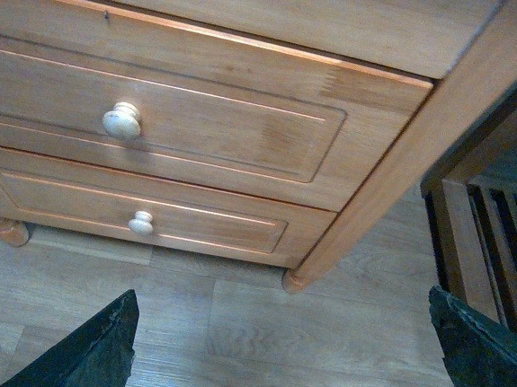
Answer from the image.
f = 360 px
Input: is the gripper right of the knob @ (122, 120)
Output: yes
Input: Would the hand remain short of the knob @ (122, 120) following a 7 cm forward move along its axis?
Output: yes
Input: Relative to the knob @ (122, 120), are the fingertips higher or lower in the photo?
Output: lower
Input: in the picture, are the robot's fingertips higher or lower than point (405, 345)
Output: higher
